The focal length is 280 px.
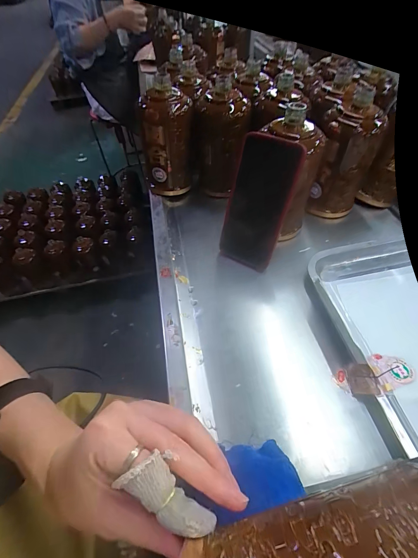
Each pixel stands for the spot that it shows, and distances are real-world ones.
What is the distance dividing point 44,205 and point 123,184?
38.1 centimetres

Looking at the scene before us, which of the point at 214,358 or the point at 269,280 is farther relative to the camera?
the point at 269,280

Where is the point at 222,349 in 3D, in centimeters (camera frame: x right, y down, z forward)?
(1.6, 8.4, 34.1)

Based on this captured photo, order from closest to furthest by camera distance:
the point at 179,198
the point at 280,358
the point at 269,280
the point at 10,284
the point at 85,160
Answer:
the point at 280,358, the point at 269,280, the point at 179,198, the point at 10,284, the point at 85,160

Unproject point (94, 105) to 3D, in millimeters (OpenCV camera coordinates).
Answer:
(-546, -828, 1360)

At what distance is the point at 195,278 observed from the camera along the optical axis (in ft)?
1.351

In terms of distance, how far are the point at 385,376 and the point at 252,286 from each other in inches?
7.28

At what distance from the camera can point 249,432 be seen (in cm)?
28.4

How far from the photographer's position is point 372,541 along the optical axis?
0.134 m

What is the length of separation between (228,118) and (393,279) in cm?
34.2

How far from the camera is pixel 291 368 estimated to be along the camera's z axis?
326 millimetres

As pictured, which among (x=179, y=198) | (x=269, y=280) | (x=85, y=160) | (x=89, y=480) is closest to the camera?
(x=89, y=480)

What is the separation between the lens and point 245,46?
1036 mm

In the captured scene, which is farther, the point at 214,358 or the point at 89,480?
the point at 214,358

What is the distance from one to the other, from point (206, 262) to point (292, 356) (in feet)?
0.591

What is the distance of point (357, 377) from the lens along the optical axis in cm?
30.3

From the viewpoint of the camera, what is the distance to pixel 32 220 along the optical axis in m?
1.249

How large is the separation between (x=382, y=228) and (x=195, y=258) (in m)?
0.347

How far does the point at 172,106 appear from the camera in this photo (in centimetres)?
44.0

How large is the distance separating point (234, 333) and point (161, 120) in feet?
1.166

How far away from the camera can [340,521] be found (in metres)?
0.146

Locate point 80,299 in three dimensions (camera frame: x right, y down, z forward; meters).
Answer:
(-0.551, 0.088, 1.219)

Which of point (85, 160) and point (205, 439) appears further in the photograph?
point (85, 160)
